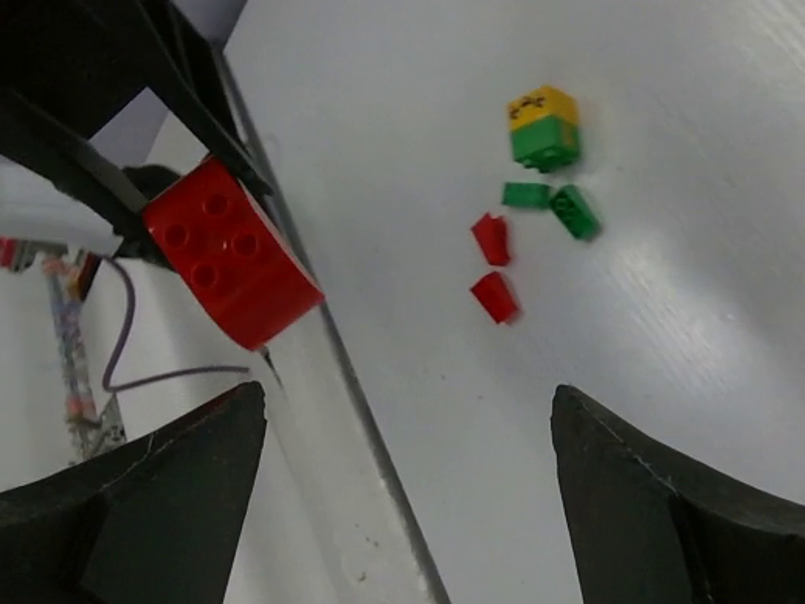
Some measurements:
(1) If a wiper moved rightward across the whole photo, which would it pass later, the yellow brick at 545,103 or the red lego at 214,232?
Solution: the yellow brick
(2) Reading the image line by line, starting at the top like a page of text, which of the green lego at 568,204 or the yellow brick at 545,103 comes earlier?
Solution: the yellow brick
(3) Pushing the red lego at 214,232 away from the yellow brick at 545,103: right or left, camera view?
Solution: left
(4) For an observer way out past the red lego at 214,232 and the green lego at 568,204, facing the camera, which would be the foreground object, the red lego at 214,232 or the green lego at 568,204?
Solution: the green lego
